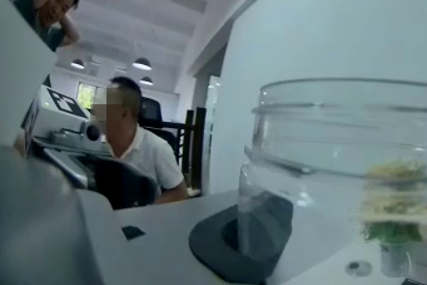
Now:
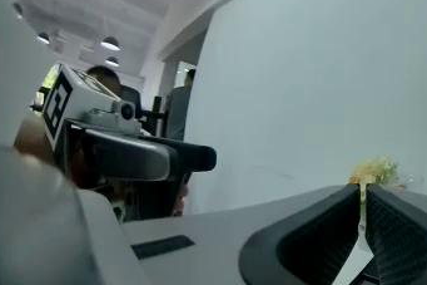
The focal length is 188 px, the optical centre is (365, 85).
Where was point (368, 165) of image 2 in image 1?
[387, 166]
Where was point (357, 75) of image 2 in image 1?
[374, 62]
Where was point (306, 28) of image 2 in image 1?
[318, 20]
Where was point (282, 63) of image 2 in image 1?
[296, 60]
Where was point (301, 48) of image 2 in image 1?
[314, 42]
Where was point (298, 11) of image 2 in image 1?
[309, 5]
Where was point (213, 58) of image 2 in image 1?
[235, 66]
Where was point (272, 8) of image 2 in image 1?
[285, 7]
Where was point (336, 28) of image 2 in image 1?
[348, 14]
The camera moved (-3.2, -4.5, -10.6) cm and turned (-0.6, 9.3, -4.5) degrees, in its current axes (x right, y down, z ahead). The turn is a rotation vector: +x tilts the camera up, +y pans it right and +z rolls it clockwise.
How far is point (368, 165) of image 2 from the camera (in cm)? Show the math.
In image 1: (387, 166)
Lens distortion: small
With the camera's turn undone = (387, 166) rotated by (0.6, -9.3, 4.5) degrees = (350, 164)
Parallax in x = 350 - 368 = -18 px
Pixels from centre = 350 - 365 = -15 px
Depth = (focal length * move right - pixels from centre * move ahead) / parallax = (188 * (-3.2) - (-15) * (-10.6)) / (-18) = (-601.6 - 159) / (-18) = -760.6 / (-18) = 42.3 cm
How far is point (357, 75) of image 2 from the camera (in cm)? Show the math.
In image 1: (374, 62)
Lens distortion: small
With the camera's turn undone = (374, 62) rotated by (0.6, -9.3, 4.5) degrees = (345, 59)
Parallax in y = 59 - 75 = -16 px
Pixels from centre = 59 - 85 = -26 px
Depth = (focal length * move down - pixels from centre * move ahead) / parallax = (188 * (-4.5) - (-26) * (-10.6)) / (-16) = (-846 - 275.6) / (-16) = -1121.6 / (-16) = 70.1 cm
